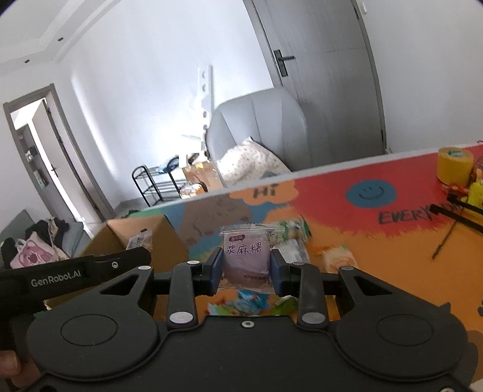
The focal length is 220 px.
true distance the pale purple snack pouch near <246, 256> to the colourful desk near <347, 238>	22.5 centimetres
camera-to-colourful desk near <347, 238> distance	30.0 centimetres
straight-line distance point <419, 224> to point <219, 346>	33.7 centimetres
